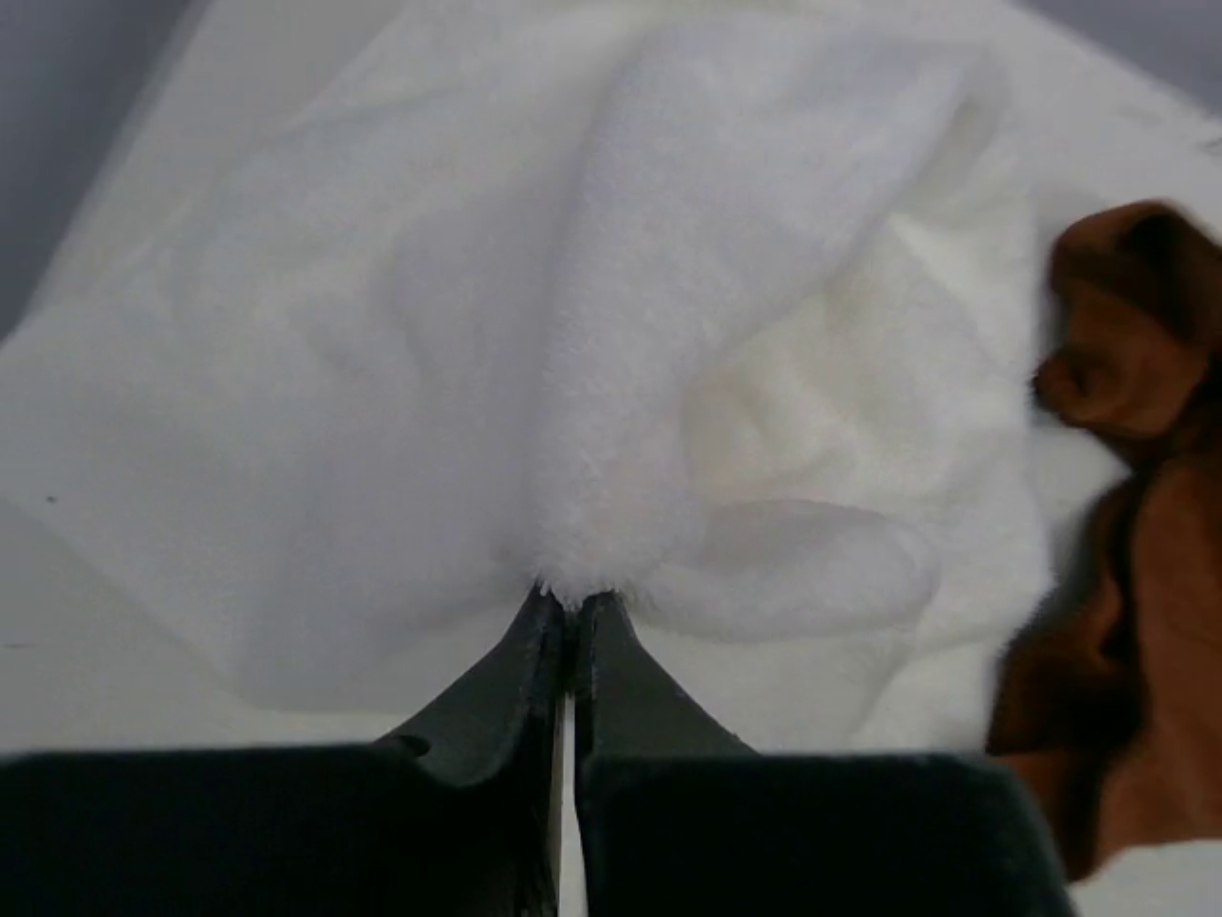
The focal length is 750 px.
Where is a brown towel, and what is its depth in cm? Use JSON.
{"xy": [1110, 698], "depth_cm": 29.4}
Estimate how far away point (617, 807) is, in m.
0.03
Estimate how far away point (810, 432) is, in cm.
29.2
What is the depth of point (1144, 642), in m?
0.29
